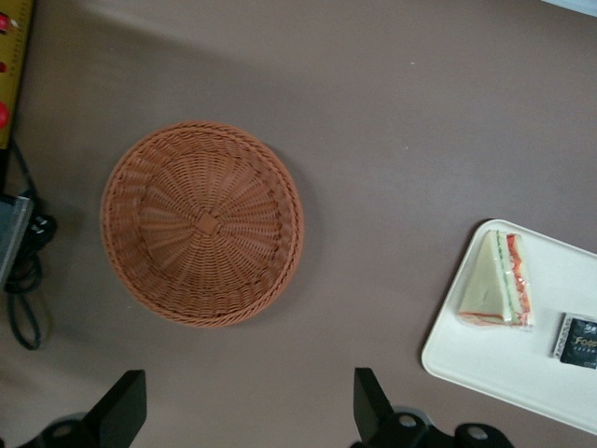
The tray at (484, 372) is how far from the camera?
The depth is 53.7 cm.
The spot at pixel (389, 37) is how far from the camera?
The depth is 49.4 cm.
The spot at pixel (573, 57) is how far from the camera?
The depth is 48.5 cm.
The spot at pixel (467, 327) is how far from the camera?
The depth is 53.1 cm.
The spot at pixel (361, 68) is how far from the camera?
The depth is 50.0 cm.
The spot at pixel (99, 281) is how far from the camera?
The depth is 55.2 cm.
